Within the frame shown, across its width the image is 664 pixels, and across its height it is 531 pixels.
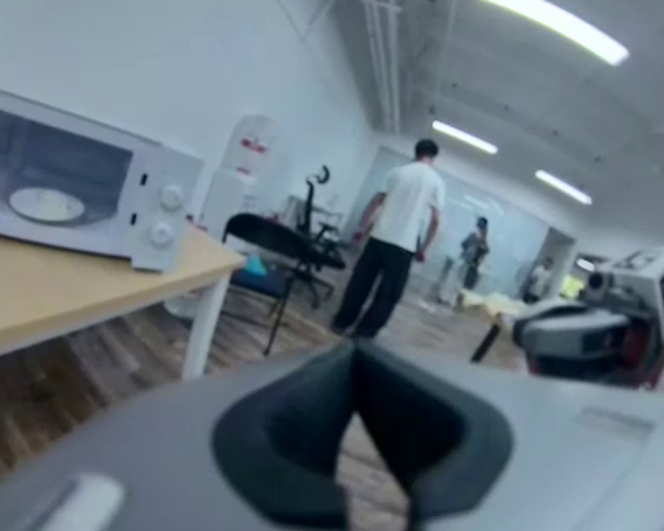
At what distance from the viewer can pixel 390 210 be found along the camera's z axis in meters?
1.742

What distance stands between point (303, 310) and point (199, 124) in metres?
1.557

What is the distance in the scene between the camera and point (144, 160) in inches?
13.87

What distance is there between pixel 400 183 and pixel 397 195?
91 mm

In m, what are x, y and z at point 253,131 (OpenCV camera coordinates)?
(-0.591, -0.961, 1.610)

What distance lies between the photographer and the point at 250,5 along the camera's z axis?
1.022m

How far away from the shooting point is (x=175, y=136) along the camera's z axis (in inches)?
46.95

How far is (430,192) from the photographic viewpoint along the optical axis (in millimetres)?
1668

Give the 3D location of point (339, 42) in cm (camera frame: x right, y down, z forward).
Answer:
(4.2, -245.2, 207.4)

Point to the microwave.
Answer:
[68, 193]

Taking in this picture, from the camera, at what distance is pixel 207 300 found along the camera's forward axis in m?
0.715

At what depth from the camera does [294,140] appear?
7.835 ft

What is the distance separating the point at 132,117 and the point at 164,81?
25.2 centimetres

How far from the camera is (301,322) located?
1884 mm

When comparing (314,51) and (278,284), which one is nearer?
(278,284)

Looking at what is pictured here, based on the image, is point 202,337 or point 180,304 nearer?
point 202,337

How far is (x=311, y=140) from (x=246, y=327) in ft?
7.273
